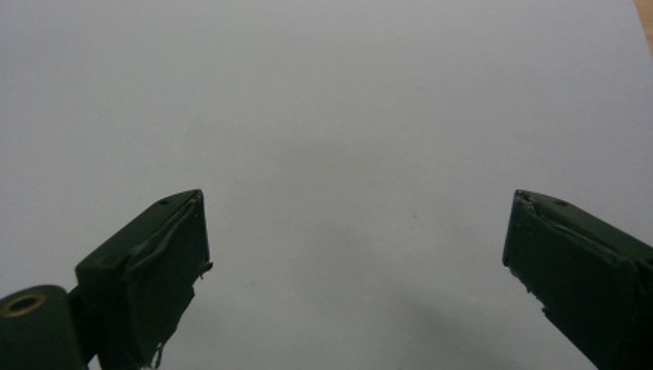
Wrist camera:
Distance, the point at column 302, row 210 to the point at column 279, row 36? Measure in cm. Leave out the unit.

14.0

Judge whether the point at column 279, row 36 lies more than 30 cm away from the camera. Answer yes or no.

No

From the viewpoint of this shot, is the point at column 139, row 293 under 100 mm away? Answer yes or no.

Yes

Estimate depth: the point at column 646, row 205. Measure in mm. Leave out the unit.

153

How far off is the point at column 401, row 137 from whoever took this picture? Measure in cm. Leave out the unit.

17.8

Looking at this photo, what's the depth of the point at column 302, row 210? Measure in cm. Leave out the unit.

15.5

